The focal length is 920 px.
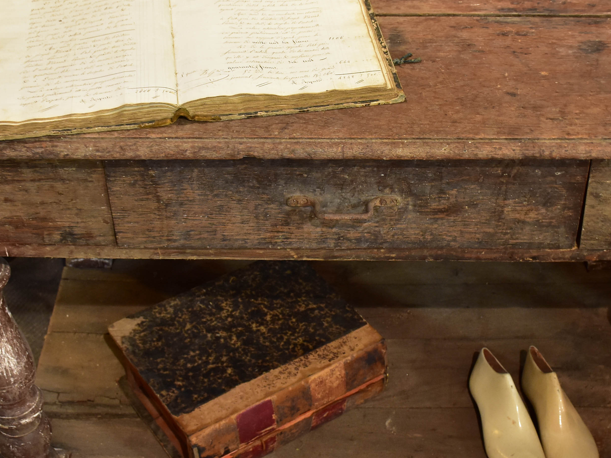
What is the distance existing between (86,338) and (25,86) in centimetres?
68

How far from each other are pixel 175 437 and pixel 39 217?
18.8 inches

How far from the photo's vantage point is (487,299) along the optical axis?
1607 mm

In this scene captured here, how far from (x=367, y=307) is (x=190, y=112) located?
75 cm

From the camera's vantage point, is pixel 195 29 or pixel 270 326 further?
pixel 270 326

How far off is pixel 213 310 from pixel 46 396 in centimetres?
29

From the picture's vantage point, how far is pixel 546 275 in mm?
1645

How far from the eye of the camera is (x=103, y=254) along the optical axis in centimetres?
106

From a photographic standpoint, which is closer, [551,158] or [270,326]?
[551,158]

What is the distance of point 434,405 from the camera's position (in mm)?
1447

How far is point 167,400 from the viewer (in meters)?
1.33

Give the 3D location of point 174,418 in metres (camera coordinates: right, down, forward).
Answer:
(-0.18, 0.26, 1.31)

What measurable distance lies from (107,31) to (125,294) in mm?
681

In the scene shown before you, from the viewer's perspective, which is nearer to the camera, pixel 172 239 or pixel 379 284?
pixel 172 239

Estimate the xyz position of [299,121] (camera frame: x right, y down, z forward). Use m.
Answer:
(-0.01, -0.11, 0.94)

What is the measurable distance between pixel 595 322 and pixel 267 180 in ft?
2.64

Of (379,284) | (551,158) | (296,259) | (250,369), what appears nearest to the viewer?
(551,158)

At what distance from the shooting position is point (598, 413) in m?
1.42

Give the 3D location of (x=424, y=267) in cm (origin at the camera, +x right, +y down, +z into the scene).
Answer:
(22, 7, 167)

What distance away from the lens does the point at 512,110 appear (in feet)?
3.10

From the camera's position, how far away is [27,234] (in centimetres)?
104

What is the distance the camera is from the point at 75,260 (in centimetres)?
176

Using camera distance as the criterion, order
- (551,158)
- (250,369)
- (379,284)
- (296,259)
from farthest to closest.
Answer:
1. (379,284)
2. (250,369)
3. (296,259)
4. (551,158)
